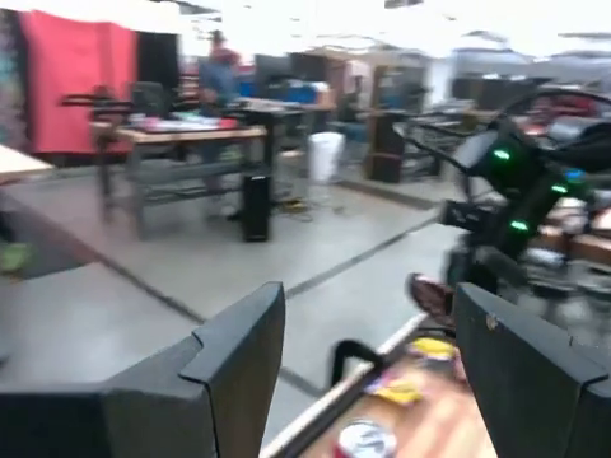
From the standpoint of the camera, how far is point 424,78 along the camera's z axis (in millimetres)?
5336

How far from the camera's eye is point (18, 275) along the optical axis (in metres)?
2.854

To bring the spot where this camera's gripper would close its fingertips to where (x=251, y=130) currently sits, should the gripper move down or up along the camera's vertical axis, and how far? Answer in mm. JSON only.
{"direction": "up", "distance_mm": 968}

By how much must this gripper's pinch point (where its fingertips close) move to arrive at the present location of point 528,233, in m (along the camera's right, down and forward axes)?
(0.227, -0.015, 0.327)

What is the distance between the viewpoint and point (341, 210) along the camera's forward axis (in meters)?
4.706

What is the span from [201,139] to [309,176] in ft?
7.163

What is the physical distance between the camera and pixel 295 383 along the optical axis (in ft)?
6.393

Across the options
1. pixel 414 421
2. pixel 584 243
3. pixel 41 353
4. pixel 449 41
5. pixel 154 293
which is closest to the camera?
pixel 414 421

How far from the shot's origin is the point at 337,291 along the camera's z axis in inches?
113.00

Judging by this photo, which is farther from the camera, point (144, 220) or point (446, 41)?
point (446, 41)

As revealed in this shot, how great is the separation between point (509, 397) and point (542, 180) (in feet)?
1.423

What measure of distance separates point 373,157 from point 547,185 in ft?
17.754

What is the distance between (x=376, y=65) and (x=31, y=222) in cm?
430.9

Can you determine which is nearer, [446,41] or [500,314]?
[500,314]

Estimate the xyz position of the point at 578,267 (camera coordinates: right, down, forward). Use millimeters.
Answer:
(1884, 268, 2693)

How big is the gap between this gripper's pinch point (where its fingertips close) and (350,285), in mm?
2922

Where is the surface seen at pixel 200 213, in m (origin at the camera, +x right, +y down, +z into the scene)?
(-1.071, -0.163, 4.339)

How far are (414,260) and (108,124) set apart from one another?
2.923 m

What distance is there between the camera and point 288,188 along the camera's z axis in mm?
5322

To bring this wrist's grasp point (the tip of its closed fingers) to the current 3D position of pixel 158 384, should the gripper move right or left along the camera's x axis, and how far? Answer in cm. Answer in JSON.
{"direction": "left", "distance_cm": 3.9}

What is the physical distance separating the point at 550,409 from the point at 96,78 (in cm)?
497.8

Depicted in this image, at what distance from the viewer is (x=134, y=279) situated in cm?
290.1

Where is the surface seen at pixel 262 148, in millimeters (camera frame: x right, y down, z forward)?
(-417, -806, 4171)

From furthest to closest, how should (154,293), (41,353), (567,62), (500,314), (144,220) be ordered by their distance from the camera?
(567,62) > (144,220) > (154,293) > (41,353) > (500,314)

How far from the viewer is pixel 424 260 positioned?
3.488 metres

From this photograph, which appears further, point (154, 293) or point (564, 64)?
point (564, 64)

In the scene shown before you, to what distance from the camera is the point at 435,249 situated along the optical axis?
3720mm
